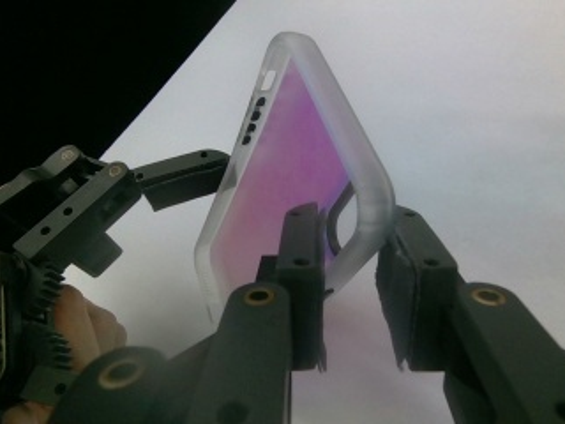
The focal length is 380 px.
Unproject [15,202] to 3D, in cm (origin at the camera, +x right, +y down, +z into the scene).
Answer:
(-10.1, -0.4, 15.4)

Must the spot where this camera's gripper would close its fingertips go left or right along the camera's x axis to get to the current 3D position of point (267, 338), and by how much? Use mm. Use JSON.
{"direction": "left", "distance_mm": 21}

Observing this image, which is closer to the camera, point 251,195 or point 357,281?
point 251,195

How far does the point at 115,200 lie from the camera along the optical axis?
0.531 feet

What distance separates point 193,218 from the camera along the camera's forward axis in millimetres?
322

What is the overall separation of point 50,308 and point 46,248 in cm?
2.3

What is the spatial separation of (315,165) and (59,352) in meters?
0.107

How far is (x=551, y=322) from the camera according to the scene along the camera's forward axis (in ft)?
0.499

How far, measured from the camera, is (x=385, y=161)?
245 mm

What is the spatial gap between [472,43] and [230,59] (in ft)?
0.884

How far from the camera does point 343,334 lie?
20.2 centimetres

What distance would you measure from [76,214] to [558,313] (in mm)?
200

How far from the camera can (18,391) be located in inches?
4.90

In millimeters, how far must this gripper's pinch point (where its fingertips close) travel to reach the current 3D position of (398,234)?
27

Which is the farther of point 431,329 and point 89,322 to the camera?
point 89,322

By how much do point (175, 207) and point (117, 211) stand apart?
18.2cm

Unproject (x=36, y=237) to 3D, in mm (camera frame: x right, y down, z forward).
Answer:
(-90, 9, 148)

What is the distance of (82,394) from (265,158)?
99mm

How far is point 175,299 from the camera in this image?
11.27 inches

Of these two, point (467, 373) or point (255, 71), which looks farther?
point (255, 71)

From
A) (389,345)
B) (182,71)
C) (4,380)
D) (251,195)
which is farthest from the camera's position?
(182,71)

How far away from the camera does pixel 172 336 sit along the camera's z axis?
26.9 centimetres

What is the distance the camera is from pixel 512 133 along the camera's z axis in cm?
20.5

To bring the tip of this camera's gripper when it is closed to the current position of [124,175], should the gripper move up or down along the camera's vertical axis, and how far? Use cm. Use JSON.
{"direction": "up", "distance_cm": 2.3}

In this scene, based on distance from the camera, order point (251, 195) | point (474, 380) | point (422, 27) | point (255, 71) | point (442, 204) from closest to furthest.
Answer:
point (474, 380), point (251, 195), point (442, 204), point (422, 27), point (255, 71)

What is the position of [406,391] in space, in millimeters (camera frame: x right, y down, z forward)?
(57, 82, 170)

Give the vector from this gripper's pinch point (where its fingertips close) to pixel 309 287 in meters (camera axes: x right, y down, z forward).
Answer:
(-0.013, 0.006, -0.037)
